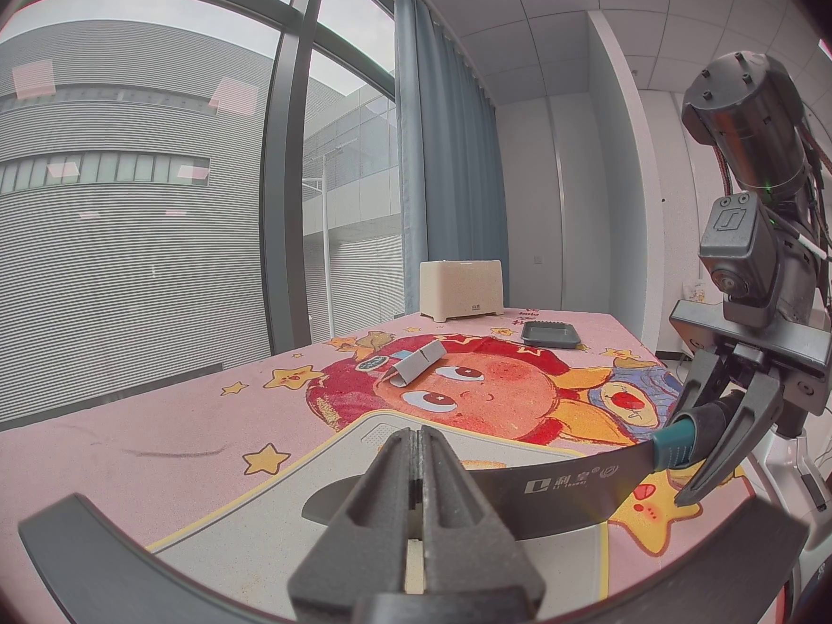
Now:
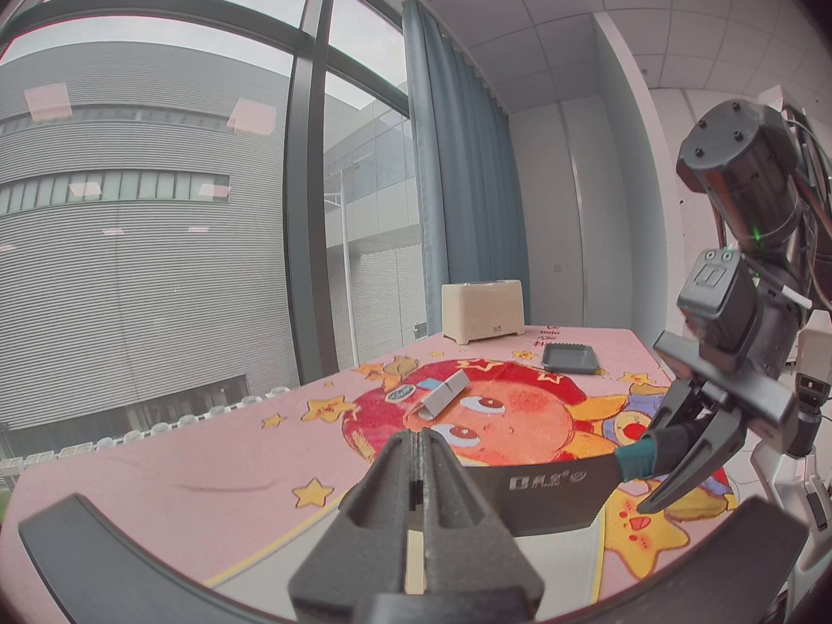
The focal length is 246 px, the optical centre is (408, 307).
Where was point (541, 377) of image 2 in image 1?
[520, 350]
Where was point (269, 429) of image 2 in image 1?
[228, 396]
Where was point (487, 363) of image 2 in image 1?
[464, 337]
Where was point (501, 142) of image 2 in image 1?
[487, 132]
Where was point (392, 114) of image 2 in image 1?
[379, 101]
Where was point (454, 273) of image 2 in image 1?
[433, 257]
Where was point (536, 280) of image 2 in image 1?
[516, 271]
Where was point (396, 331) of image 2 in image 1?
[373, 314]
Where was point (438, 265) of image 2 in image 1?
[418, 247]
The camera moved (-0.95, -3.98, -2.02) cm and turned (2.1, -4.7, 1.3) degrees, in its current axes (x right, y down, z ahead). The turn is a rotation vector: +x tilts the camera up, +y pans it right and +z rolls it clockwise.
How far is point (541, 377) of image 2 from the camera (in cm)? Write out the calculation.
Same point in image 1: (520, 350)
Lens distortion: too large to triangulate
Estimated depth ≈ 38.6 cm
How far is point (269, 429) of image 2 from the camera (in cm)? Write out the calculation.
Same point in image 1: (228, 396)
Lens distortion: too large to triangulate
Estimated depth ≈ 27.8 cm
